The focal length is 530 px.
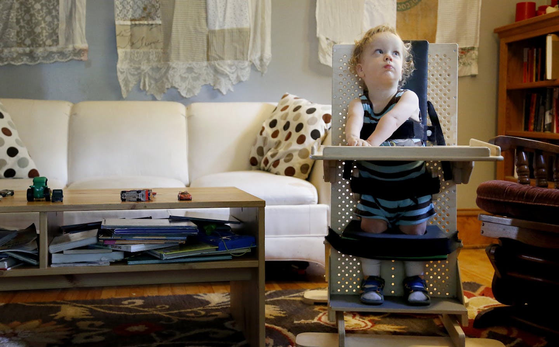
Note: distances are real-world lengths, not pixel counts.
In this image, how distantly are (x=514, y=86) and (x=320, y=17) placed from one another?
3.97ft

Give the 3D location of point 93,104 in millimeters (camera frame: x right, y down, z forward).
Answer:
(-991, -370, 2828)

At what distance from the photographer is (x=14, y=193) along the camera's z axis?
169 centimetres

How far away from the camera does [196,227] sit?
4.97 feet

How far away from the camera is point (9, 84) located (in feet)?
9.53

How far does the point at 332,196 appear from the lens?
171 centimetres

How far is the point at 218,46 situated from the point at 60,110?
927 millimetres

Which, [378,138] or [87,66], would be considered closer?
[378,138]

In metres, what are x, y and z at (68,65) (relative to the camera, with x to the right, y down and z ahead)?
(-1.17, -0.60, 2.95)

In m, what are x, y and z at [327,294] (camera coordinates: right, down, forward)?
(0.18, 0.46, 2.00)

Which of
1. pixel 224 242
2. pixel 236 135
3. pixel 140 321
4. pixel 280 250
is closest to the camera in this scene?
pixel 224 242

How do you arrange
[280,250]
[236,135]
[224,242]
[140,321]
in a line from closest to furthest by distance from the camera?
[224,242], [140,321], [280,250], [236,135]

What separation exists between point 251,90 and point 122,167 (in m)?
0.89

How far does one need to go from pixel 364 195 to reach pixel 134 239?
0.68m

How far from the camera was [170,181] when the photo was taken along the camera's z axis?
2.47 metres

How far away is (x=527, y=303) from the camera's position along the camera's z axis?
1700 millimetres

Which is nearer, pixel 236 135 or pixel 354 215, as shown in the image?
pixel 354 215

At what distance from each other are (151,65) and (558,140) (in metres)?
2.28

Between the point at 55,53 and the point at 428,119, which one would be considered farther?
the point at 55,53

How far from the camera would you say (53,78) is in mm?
2945

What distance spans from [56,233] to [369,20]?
88.7 inches

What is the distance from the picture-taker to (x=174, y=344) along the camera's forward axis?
61.6 inches

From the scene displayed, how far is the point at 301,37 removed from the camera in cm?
315
